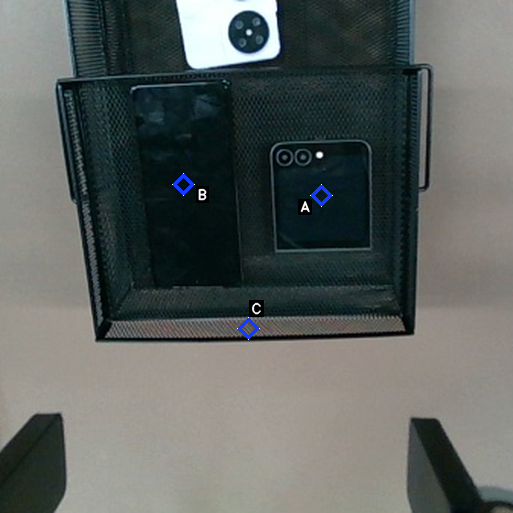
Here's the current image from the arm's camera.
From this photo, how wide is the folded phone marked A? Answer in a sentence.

The span of the folded phone marked A from edge to edge is 2.7 in.

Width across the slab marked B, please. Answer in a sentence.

The slab marked B measures 2.8 in across.

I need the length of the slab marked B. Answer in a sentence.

The longest visible dimension of the slab marked B is 6.3 in.

